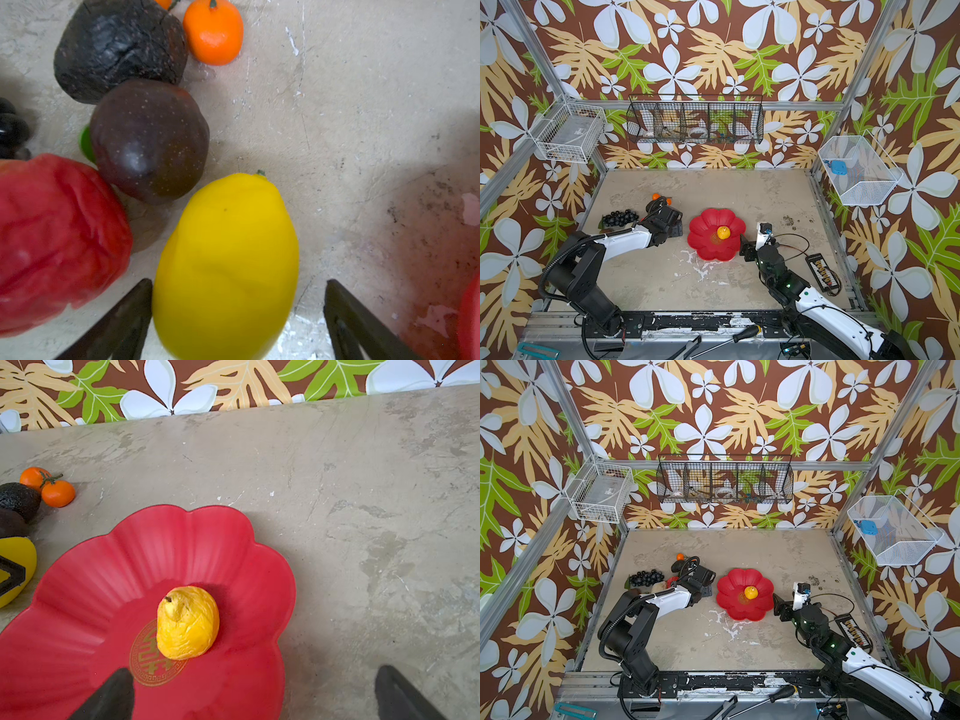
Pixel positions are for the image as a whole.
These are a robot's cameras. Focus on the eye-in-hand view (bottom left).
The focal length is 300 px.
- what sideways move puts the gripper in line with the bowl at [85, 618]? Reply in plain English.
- I need to move sideways to line up with the bowl at [85, 618], and the move is 16.0 cm left.
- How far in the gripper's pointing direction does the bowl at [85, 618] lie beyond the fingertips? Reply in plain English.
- Along where the gripper points, the separation between its tips and the bowl at [85, 618] is 15.7 cm.
